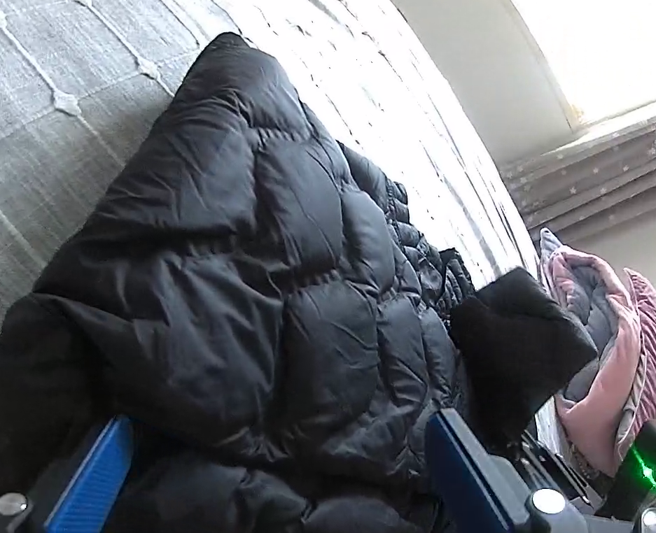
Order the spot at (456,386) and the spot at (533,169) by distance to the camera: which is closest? the spot at (456,386)
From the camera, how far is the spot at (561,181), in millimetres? 2126 mm
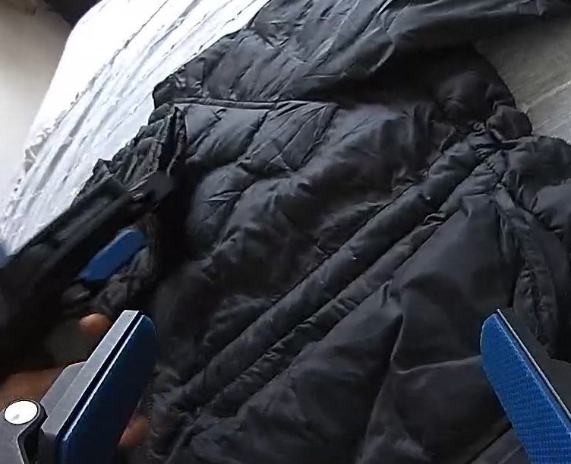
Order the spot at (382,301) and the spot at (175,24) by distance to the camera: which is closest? the spot at (382,301)
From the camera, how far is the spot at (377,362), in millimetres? 187 mm
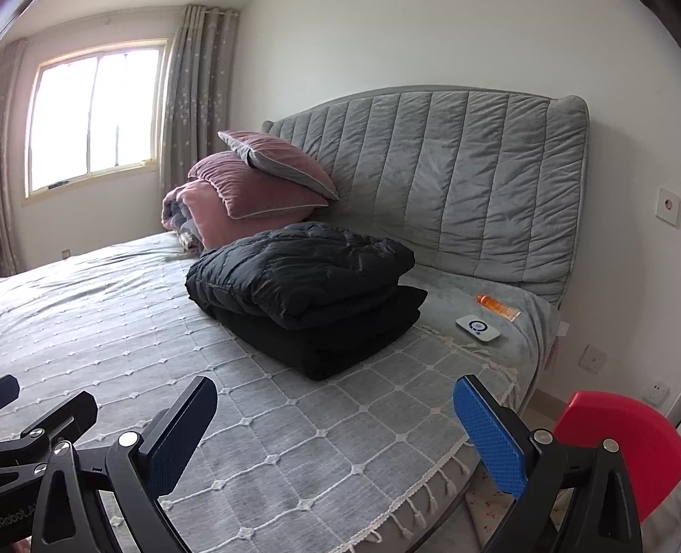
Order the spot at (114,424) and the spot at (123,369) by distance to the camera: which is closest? the spot at (114,424)
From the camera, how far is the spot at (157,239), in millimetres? 1323 mm
